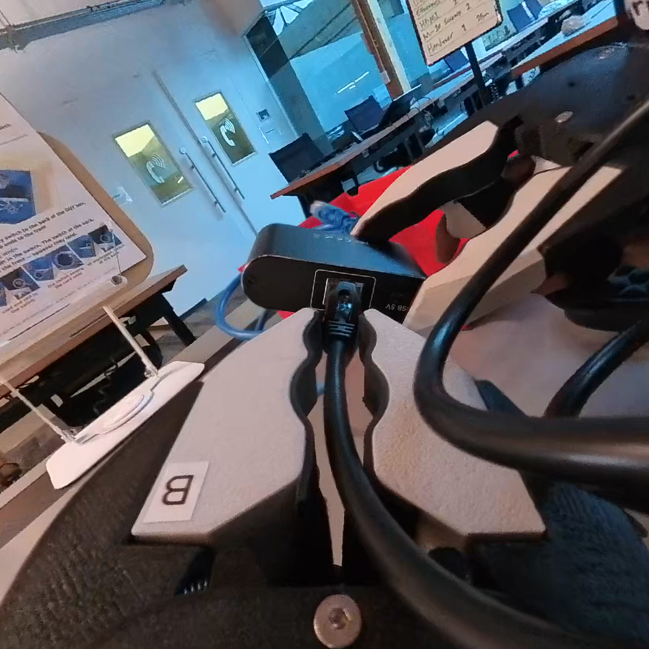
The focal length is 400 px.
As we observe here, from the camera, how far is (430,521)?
0.205ft

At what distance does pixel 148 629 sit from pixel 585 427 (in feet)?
0.19

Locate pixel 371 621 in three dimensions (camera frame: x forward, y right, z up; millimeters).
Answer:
(47, 6, -37)

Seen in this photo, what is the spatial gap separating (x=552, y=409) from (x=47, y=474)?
63.5 centimetres

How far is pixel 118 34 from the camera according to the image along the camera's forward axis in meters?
4.57

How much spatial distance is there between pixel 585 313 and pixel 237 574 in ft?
0.87

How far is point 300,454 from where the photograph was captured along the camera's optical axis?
0.07 metres

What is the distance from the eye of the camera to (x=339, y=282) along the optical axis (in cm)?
14.6

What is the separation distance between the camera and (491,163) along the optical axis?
0.596 feet

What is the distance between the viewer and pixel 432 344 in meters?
0.10

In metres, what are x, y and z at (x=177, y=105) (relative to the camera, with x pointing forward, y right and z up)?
(4.932, -1.682, 2.519)

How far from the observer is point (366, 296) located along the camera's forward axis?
0.16 m

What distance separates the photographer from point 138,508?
0.07 metres

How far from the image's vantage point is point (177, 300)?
16.086 ft

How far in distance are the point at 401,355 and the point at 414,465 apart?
0.114ft

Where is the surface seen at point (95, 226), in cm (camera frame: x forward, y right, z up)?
(56.2, -30.2, 12.8)
